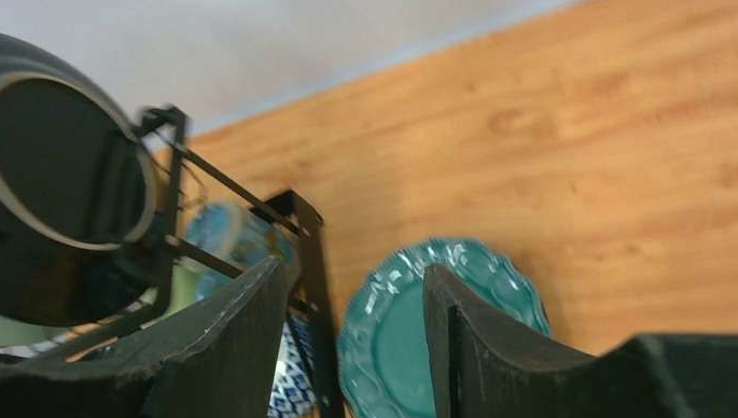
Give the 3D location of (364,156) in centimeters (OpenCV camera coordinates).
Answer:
(-0.6, -7.0, 62.3)

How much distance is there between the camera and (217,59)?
2.297ft

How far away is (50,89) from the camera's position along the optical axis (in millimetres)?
334

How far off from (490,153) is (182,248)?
34.7 cm

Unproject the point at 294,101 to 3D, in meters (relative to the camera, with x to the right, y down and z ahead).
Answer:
(-0.120, -0.174, 0.752)

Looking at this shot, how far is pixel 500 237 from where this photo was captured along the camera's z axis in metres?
0.481

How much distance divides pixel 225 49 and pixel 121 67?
0.595 feet

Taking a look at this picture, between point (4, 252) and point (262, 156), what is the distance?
47.1cm

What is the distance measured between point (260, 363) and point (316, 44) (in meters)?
0.623

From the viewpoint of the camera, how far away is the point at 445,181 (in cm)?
54.4

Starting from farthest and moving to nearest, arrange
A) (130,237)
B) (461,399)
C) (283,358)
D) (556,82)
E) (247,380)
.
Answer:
(556,82), (283,358), (130,237), (247,380), (461,399)

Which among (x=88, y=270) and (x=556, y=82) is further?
(x=556, y=82)

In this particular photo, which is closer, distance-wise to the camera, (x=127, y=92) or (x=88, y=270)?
(x=88, y=270)

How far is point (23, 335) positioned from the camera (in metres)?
0.293

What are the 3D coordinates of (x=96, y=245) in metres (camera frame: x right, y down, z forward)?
(-0.187, 0.025, 0.315)

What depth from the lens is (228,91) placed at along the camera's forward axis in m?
0.757

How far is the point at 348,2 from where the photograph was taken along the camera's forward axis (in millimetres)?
603

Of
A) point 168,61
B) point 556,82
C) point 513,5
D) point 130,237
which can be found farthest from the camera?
point 168,61

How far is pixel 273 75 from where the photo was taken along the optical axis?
0.724 metres

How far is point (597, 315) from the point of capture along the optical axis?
0.405 metres

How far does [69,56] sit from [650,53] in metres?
0.793

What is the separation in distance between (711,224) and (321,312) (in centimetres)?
37.3

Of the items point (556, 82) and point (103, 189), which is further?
point (556, 82)
